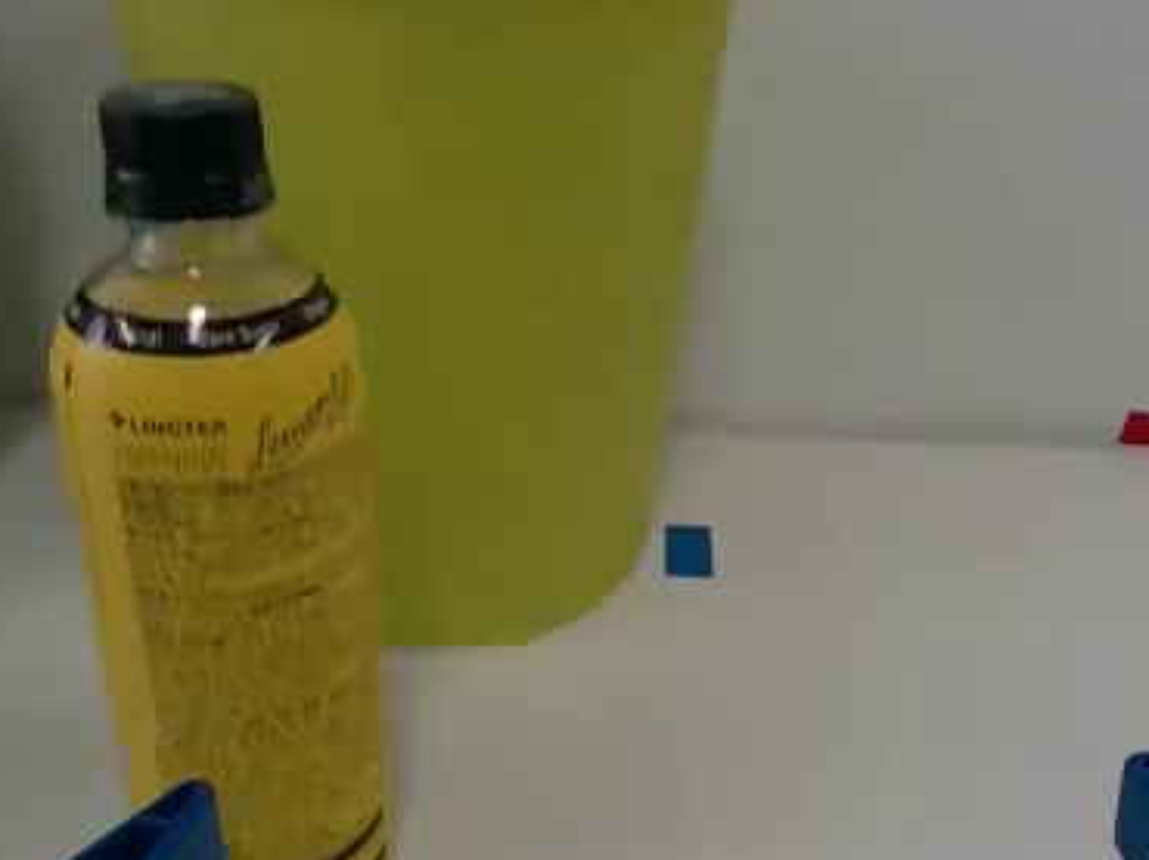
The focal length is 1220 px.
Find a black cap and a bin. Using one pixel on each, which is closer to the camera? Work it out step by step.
Black cap: at (178, 144), depth ~ 22.6 cm
Bin: at (445, 265), depth ~ 34.7 cm
Compare the depths: 22.6 < 34.7
Answer: black cap
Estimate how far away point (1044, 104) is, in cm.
50.9
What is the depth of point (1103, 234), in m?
0.538
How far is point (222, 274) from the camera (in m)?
0.242
